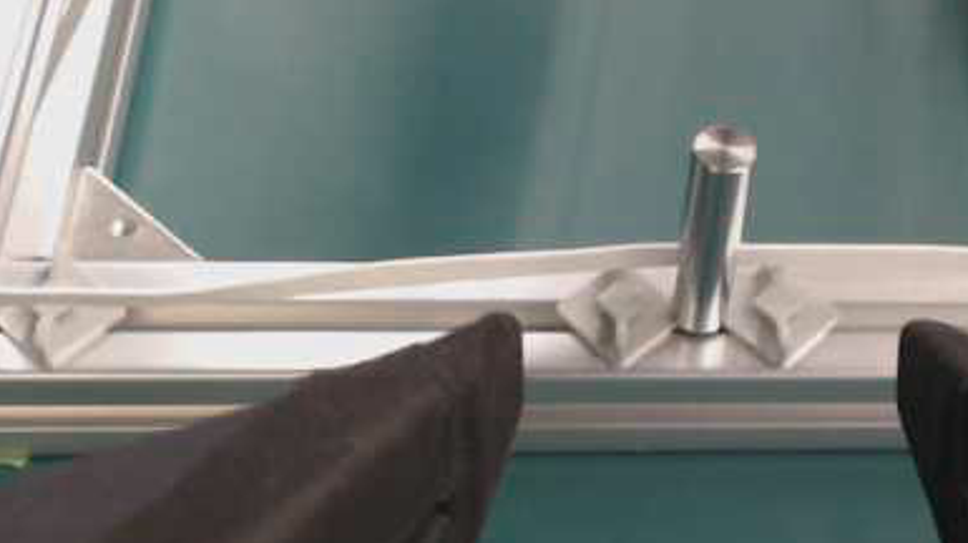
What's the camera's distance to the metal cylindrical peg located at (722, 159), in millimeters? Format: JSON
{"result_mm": 297}

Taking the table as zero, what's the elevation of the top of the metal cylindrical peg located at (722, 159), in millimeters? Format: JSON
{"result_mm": 84}

